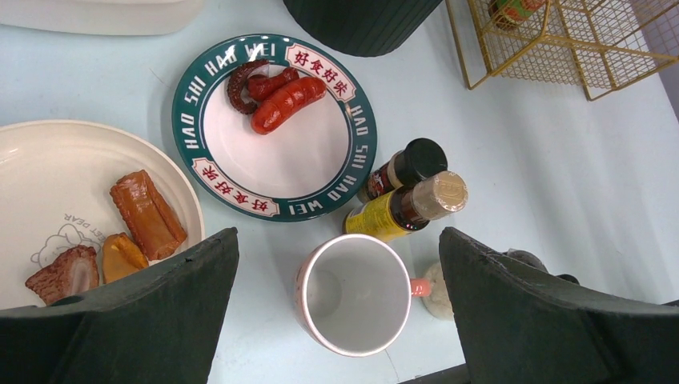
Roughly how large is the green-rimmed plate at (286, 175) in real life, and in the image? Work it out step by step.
Actual span ≈ 19.7 cm
Edges: (189, 67), (358, 187)
Apparent span = √((358 - 189)² + (187 - 67)²) = 207 px
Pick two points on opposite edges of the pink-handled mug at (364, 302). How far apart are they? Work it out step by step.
Actual span ≈ 8.3 cm
Edges: (307, 258), (400, 331)
Apparent span = √((400 - 307)² + (331 - 258)²) = 118 px
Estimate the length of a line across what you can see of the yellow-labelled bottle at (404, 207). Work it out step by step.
Actual span ≈ 3.4 cm
Edges: (397, 189), (413, 231)
Apparent span = √((413 - 397)² + (231 - 189)²) = 45 px
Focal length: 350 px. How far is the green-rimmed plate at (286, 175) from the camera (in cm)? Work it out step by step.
Depth = focal length · actual span / apparent span = 350 · 19.7 / 207 = 33.3 cm
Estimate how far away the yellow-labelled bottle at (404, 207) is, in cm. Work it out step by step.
Depth = focal length · actual span / apparent span = 350 · 3.4 / 45 = 26.4 cm
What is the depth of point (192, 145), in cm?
30.8
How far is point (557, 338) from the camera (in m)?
0.068
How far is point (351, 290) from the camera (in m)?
0.306
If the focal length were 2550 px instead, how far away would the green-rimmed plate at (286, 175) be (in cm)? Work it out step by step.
Depth = focal length · actual span / apparent span = 2550 · 19.7 / 207 = 242.7 cm
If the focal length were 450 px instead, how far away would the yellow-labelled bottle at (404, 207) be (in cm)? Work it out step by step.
Depth = focal length · actual span / apparent span = 450 · 3.4 / 45 = 34.0 cm
